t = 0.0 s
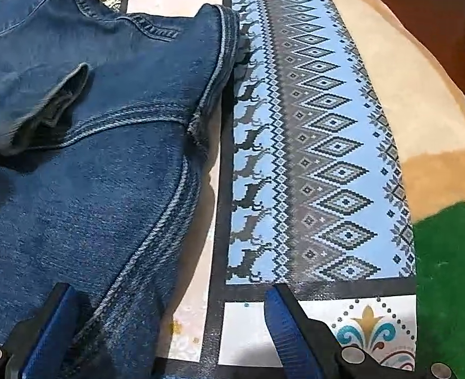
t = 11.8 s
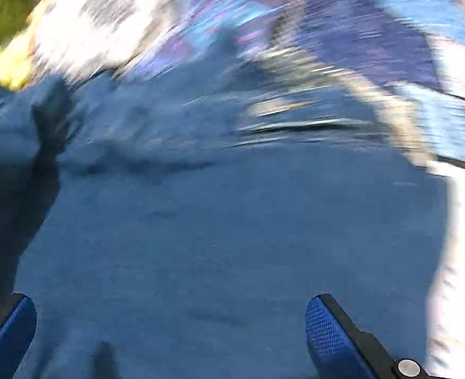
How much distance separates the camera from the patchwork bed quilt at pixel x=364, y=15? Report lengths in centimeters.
36.1 centimetres
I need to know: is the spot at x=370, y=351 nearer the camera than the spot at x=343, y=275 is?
Yes
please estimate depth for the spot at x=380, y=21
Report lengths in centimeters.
36.6 centimetres
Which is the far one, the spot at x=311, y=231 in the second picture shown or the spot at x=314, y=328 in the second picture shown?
The spot at x=311, y=231 in the second picture shown
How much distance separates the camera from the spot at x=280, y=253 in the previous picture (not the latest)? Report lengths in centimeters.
12.9 centimetres
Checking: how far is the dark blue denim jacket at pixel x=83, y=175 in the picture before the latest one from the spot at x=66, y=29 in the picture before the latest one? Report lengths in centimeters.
15.9 centimetres
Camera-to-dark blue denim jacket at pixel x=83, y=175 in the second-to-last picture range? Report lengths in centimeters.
13.8 centimetres
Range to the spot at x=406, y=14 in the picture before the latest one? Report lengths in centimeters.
112.4 centimetres
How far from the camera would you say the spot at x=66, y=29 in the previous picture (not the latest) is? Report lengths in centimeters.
21.6 centimetres
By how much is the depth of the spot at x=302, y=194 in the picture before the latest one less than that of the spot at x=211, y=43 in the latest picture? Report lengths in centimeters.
22.3 centimetres
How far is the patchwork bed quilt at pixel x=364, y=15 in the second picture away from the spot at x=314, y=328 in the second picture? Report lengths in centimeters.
40.0 centimetres
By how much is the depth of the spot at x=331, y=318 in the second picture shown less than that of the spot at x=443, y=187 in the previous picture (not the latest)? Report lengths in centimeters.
3.5 centimetres
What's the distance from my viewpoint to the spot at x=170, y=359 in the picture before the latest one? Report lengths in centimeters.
11.2 centimetres
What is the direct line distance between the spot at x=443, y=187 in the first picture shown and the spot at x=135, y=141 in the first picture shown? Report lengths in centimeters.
14.5 centimetres
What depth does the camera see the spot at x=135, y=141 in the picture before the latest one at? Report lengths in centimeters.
14.2 centimetres
